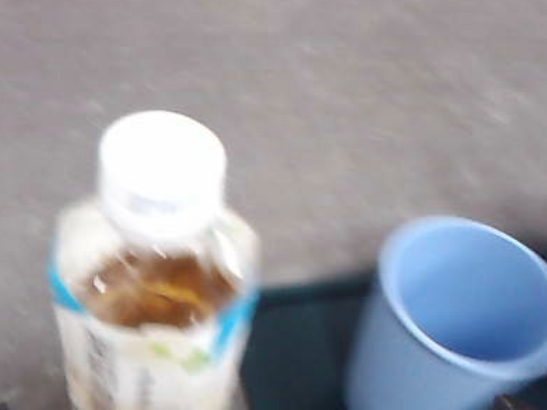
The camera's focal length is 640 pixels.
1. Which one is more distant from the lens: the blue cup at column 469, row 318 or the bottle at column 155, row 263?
The blue cup.
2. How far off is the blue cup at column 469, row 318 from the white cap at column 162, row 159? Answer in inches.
8.9 inches.
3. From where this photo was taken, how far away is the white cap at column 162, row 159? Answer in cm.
15.8 centimeters.
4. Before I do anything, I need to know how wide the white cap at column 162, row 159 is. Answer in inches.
1.2 inches.
